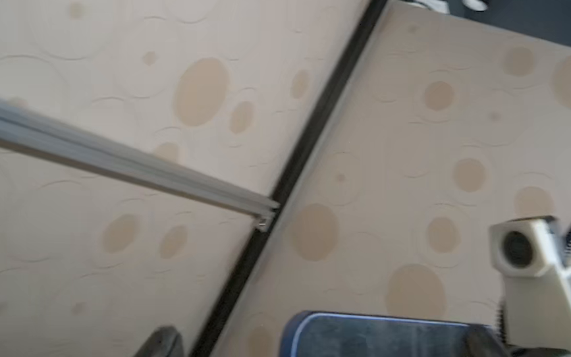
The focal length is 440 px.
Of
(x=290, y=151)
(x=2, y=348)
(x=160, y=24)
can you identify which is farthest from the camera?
(x=290, y=151)

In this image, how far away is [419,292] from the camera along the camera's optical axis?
0.80m

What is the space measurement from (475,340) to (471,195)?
2.456ft

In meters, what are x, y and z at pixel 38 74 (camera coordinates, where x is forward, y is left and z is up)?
(0.482, 0.262, 0.107)

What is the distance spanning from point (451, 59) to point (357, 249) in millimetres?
394

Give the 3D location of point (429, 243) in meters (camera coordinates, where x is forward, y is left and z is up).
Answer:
(0.803, -0.258, -0.104)

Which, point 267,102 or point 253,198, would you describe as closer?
point 267,102

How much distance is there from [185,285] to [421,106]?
1.777 feet

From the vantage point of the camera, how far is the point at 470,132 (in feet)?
2.62

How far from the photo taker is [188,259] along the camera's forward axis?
2.708 feet

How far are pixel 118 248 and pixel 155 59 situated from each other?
0.27 m

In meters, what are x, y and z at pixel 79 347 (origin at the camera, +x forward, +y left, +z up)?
(0.719, 0.297, -0.222)

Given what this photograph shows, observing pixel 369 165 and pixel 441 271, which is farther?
pixel 369 165

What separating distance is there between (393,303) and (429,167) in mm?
235

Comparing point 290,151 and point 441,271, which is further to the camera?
point 290,151

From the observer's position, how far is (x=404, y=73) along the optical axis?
88.2cm

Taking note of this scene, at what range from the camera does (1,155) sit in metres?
0.50

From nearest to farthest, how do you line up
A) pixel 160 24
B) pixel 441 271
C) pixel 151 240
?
pixel 160 24 → pixel 151 240 → pixel 441 271

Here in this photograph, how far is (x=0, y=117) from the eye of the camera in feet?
1.46

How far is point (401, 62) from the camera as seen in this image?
0.89 m

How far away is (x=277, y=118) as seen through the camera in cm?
84.8

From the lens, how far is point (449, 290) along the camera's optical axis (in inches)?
30.52
